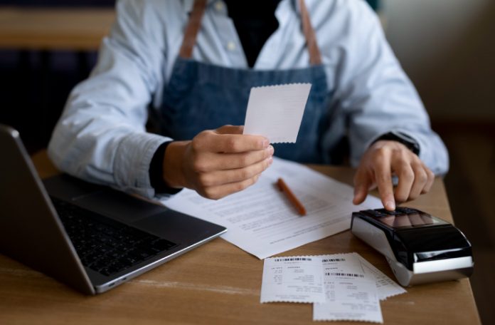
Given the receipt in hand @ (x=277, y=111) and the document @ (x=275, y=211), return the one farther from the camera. The document is deeper.
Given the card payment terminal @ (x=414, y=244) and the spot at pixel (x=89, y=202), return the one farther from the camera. The spot at pixel (x=89, y=202) is deeper.
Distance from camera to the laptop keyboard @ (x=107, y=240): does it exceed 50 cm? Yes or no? yes
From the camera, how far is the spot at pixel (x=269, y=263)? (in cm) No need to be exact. Its depth is about 89 cm.
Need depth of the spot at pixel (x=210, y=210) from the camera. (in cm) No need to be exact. 102 cm or so.
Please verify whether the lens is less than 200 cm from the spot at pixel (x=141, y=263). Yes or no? yes
